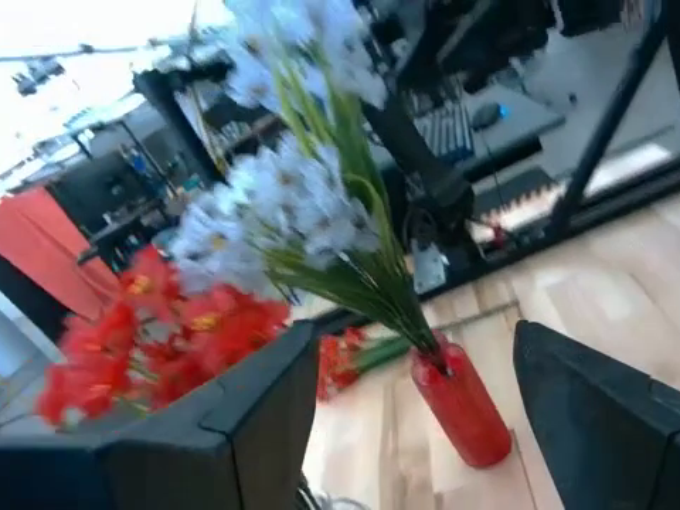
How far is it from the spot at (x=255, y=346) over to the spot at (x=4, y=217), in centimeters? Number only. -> 607.3
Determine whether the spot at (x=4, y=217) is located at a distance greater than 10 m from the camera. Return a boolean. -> false
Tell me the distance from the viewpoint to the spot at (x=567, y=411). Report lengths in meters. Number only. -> 0.079
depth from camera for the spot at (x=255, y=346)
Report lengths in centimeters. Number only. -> 20.0
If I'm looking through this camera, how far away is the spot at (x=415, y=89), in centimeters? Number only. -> 31.8
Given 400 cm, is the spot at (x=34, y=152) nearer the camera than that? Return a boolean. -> false
